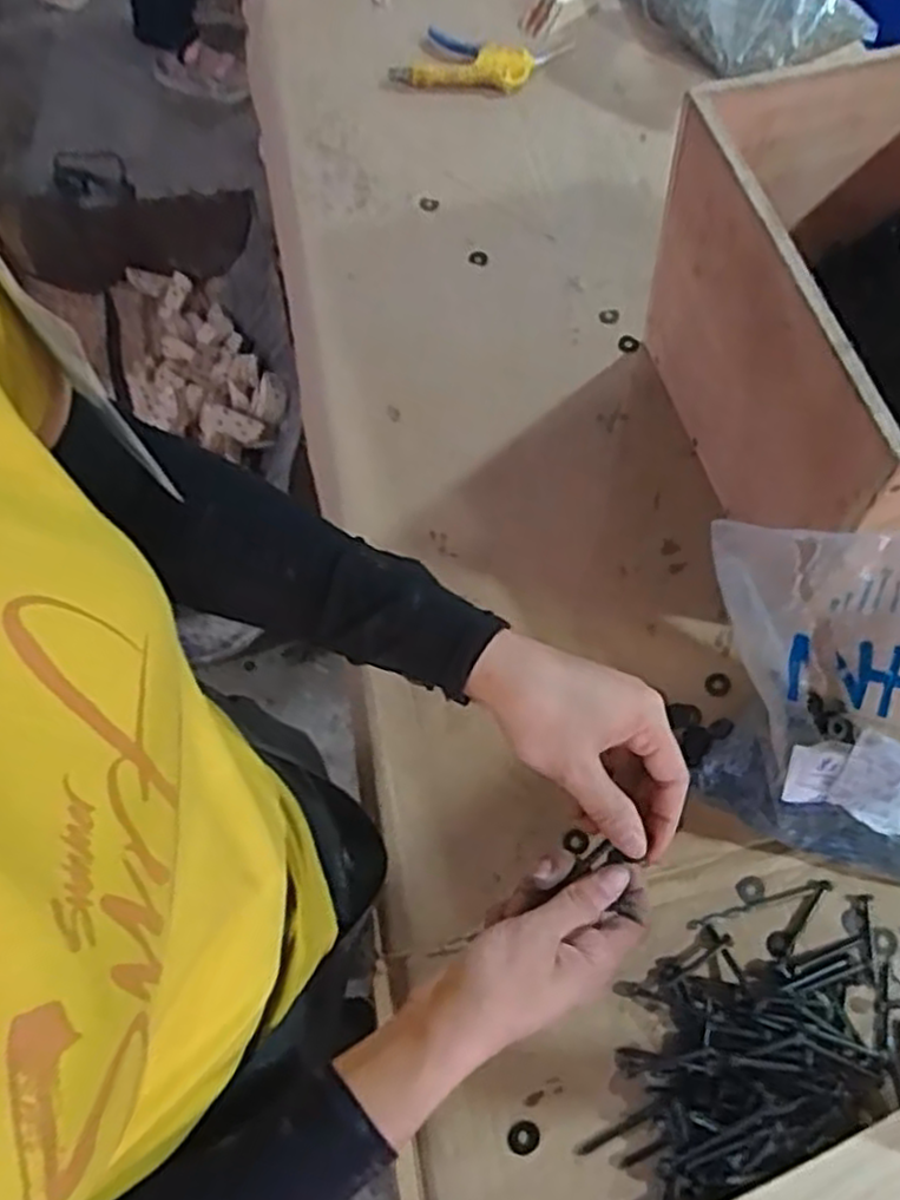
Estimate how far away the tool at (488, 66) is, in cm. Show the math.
Edge pixels: (390, 68), (548, 63)
Physical span parallel to the image plane ≈ 17.4 cm
Span in the image = √((548 - 390)² + (68 - 63)²) = 158 px
Focal length ≈ 850 px
Depth = focal length · physical span / span in the image = 850 · 17.4 / 158 = 93.6 cm
